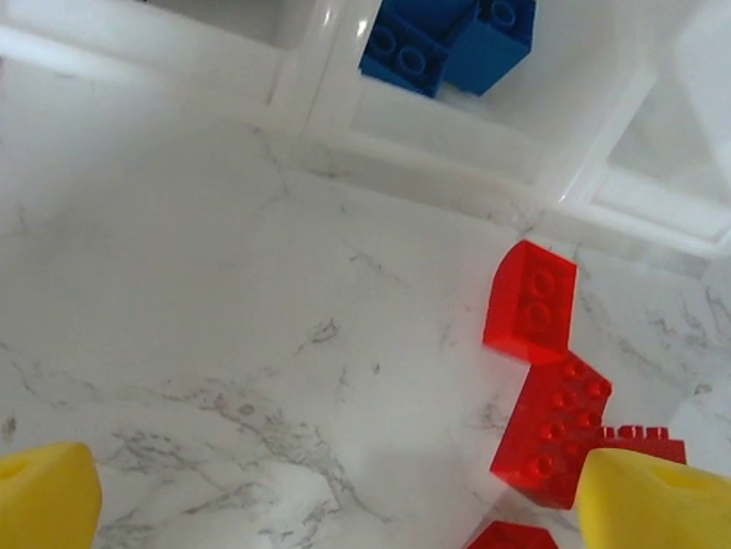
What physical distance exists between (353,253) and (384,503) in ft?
0.340

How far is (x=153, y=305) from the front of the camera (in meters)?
0.206

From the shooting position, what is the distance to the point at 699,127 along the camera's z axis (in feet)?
1.097

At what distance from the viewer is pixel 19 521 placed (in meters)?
0.070

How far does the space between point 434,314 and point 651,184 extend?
0.121 m

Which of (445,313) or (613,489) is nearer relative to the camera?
(613,489)

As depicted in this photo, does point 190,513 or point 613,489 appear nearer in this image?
point 613,489

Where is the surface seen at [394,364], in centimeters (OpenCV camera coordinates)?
(1.2, 3.8, 24.3)

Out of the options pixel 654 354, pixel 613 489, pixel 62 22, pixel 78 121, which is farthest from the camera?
pixel 654 354

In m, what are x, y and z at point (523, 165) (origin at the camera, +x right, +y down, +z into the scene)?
(0.067, -0.047, 0.251)

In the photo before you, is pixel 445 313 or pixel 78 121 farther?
pixel 445 313

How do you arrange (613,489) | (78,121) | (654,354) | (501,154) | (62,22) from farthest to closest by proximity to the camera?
(654,354), (501,154), (78,121), (62,22), (613,489)

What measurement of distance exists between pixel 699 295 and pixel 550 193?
0.147 meters

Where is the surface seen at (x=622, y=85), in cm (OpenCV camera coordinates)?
(10.4, -7.6, 23.9)

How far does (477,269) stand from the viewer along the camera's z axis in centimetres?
27.6

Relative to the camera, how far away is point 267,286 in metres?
0.227

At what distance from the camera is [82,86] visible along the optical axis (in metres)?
0.216

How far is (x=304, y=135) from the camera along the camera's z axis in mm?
220

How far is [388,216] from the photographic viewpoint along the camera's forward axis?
0.262m

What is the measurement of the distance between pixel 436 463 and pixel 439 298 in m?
0.072

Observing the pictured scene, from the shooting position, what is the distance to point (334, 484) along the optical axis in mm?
217

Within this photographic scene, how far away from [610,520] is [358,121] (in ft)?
0.561

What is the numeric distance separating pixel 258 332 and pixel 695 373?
0.815 ft
